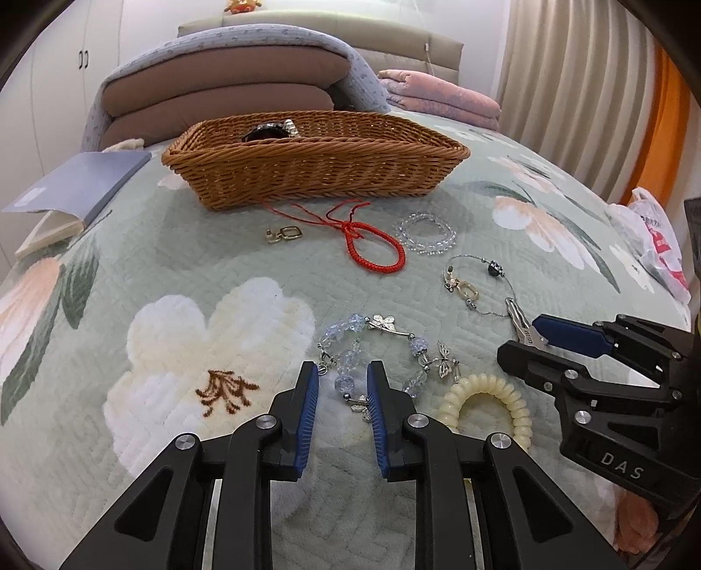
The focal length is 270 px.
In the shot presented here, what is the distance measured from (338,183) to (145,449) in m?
0.237

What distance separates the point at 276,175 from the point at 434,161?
144mm

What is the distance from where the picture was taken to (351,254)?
18.1 cm

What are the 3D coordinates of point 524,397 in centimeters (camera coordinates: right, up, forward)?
(9.9, -5.4, 11.9)

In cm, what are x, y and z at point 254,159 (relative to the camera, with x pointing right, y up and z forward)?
(-6.6, 10.3, 17.2)

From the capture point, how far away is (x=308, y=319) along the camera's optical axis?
0.480 ft

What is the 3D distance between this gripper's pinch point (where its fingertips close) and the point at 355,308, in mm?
39

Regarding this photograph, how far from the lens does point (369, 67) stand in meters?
0.534

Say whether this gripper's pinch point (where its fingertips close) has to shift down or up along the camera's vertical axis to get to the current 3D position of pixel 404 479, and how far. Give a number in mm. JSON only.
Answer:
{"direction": "down", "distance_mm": 17}

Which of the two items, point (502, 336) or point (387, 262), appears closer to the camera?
point (502, 336)

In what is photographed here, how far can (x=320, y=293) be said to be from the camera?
0.160m

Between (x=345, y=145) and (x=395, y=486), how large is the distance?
213mm

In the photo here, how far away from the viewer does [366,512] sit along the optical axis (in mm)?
82

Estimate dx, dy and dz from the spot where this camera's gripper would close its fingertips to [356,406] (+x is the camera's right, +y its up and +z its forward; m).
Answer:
(0.005, -0.013, -0.016)

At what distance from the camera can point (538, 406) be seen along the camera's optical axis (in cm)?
11.5

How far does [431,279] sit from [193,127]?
0.310 meters

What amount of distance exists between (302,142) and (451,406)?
19.1 centimetres

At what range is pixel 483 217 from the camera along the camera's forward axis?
25.8 centimetres

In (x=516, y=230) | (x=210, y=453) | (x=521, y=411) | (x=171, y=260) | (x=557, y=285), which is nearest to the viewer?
(x=210, y=453)

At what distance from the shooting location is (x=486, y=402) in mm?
117

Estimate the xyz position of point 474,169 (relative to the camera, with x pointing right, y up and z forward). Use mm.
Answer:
(225, 227, 393)

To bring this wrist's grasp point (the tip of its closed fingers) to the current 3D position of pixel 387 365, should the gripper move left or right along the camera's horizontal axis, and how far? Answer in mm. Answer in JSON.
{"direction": "right", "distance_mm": 21}

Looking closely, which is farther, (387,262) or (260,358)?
(387,262)

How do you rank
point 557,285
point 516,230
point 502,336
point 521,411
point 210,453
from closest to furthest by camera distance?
point 210,453
point 521,411
point 502,336
point 557,285
point 516,230

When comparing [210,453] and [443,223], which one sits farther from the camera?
[443,223]

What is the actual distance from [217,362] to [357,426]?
0.073m

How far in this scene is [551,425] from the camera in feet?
0.349
